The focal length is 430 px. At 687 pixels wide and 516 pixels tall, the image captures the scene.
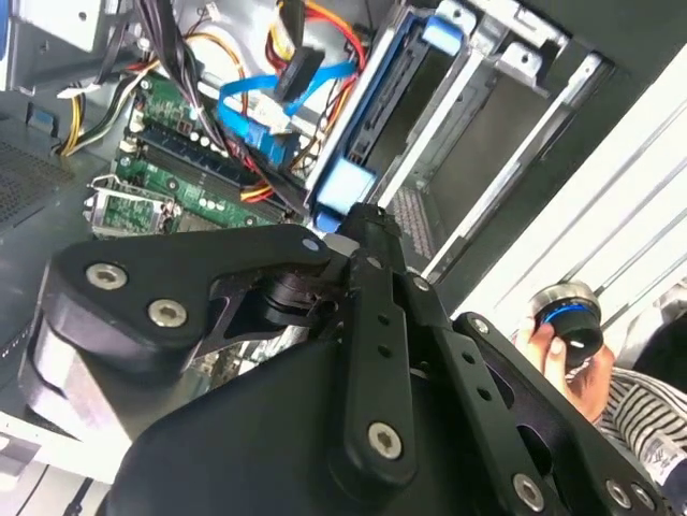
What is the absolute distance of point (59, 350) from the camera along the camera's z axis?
2.62 inches

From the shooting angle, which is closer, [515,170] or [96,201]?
[515,170]

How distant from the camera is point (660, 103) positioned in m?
0.346

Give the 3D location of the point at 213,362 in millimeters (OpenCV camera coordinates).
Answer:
(-139, 115, 461)

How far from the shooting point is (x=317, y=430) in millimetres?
68

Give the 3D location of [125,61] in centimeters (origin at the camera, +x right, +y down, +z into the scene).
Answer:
(-15.0, -13.5, 29.3)

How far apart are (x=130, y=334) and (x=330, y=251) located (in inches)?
2.60

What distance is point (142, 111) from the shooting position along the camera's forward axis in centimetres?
35.2

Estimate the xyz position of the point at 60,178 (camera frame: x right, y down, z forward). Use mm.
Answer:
(-226, -62, 340)

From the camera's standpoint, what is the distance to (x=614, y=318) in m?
0.457

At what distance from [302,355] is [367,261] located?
0.046 meters

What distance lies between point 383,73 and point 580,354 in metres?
0.355

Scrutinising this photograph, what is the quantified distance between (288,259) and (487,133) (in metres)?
0.244

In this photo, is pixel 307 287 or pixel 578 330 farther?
pixel 578 330

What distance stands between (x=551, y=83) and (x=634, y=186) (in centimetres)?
26.6

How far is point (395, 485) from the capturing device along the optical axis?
0.058 meters

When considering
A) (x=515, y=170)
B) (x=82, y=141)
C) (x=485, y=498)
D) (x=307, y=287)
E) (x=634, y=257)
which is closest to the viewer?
(x=485, y=498)

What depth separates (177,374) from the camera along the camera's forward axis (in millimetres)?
71

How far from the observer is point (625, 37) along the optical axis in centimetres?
16.8

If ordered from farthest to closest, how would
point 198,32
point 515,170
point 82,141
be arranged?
1. point 82,141
2. point 198,32
3. point 515,170

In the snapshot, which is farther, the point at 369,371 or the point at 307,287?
the point at 307,287

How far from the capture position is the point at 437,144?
367 mm

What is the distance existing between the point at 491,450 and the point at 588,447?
33 millimetres
